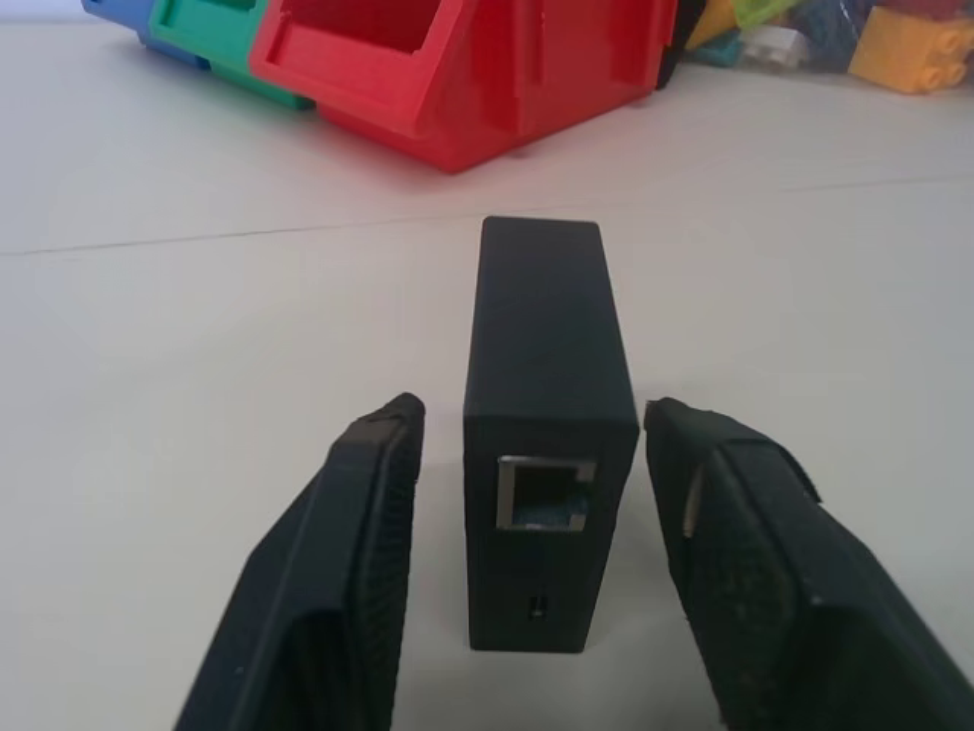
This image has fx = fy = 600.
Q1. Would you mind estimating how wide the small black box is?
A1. approx. 2.3 cm

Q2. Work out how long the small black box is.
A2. approx. 8.0 cm

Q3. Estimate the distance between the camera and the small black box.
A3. approx. 7.9 cm

